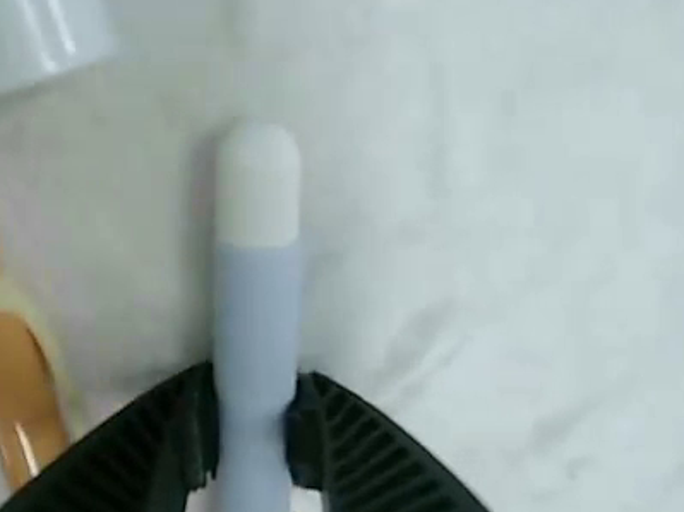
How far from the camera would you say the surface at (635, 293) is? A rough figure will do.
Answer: approx. 15 cm
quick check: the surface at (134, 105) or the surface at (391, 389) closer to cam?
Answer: the surface at (134, 105)
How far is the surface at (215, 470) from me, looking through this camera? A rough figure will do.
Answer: approx. 13 cm
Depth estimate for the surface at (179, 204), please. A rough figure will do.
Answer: approx. 13 cm
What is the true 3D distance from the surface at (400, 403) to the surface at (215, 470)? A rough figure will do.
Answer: approx. 4 cm
